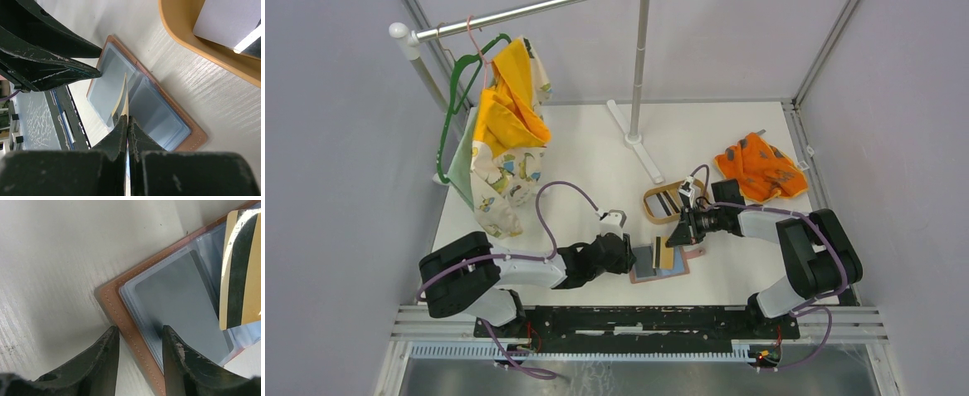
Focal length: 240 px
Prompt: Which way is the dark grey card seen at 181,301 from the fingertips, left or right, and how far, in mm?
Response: right by 28

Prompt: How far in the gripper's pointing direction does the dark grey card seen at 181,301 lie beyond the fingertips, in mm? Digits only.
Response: 23

